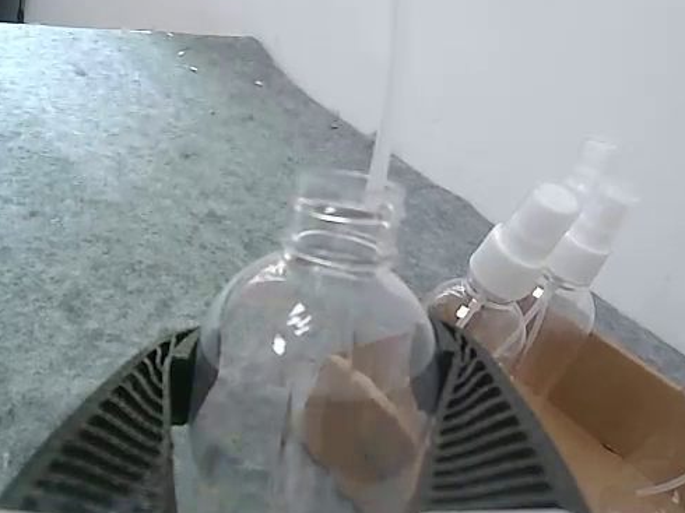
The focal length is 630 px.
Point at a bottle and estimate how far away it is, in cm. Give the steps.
Location: (316, 382)
Opposite edges: (197, 357), (434, 357)
Span in pixels = 434 - 197 = 237 px
Actual span ~ 4.2 cm
Depth = focal length * actual span / span in pixels = 630 * 4.2 / 237 = 11.2 cm
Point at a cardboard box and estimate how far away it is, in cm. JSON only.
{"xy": [626, 431], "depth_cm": 30.3}
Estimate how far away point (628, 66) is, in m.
0.44
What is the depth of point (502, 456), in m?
0.09
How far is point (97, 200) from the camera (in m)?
0.37
